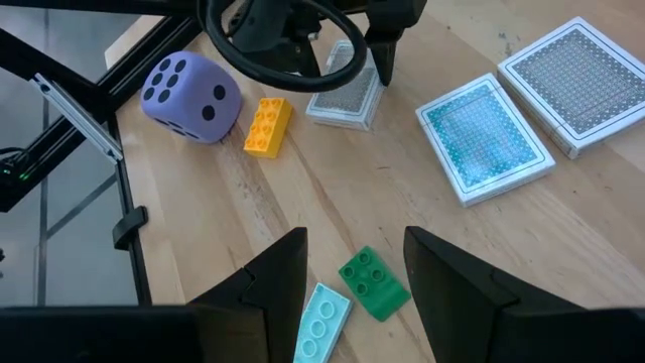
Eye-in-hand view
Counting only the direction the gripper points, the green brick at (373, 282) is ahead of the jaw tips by 10.6 centimetres.
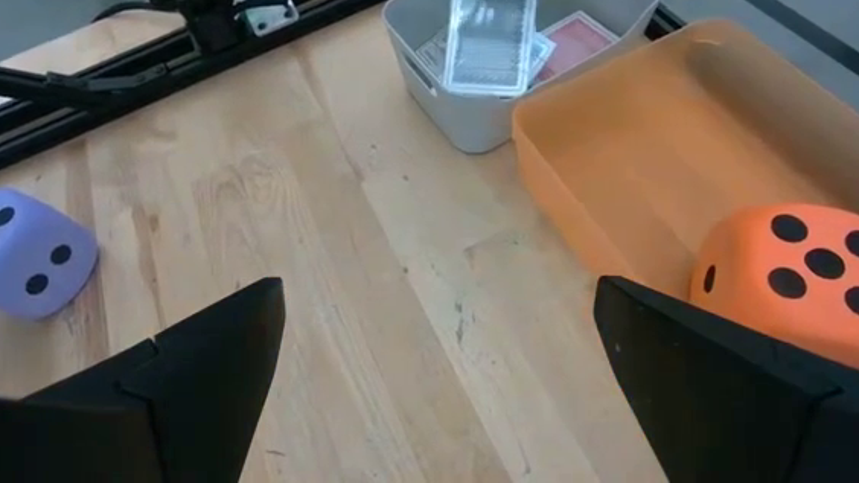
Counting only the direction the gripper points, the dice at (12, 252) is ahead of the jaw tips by 22.7 centimetres.
